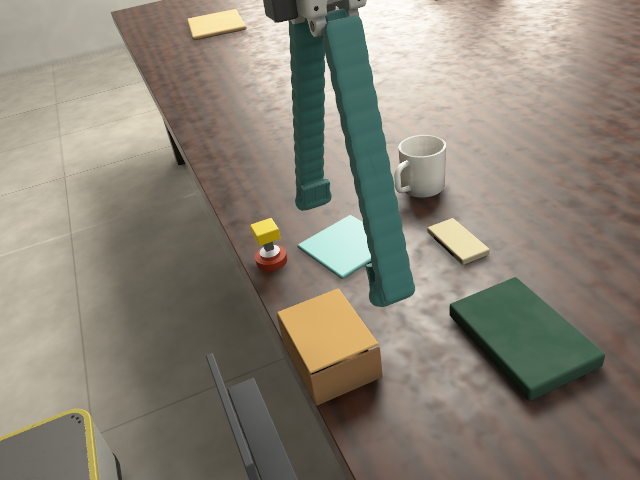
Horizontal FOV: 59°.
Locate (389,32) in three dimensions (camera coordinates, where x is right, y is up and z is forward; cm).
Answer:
(23.7, 70.8, 194.3)

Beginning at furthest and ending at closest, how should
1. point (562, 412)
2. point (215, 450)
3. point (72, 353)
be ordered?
point (72, 353) > point (215, 450) > point (562, 412)

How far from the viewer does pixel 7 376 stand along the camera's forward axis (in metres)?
1.94

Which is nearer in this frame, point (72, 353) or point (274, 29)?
point (72, 353)

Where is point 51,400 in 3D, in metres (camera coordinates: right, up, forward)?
(-0.860, -0.514, 1.825)

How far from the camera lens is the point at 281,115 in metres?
1.51

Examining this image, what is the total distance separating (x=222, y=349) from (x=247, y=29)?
120.8cm

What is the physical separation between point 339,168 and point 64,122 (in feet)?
9.99

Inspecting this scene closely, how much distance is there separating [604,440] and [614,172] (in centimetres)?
61.7

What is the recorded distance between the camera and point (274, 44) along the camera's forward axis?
199.7cm

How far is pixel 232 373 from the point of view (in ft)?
5.97

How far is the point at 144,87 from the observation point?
4.03 meters

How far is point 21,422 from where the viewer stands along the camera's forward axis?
176.9 centimetres

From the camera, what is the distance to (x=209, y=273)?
224.5cm

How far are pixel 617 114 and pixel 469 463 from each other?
3.159 ft

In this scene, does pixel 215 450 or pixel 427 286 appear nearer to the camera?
pixel 427 286

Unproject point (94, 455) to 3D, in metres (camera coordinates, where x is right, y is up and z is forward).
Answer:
(-0.519, -0.496, 1.310)

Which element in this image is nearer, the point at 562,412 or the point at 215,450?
the point at 562,412

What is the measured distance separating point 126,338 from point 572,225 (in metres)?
1.56

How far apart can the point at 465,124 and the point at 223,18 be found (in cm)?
134.8

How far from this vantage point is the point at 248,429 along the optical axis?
0.73 meters

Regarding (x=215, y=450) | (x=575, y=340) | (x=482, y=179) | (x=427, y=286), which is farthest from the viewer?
(x=215, y=450)

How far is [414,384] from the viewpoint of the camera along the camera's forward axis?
76.3 centimetres
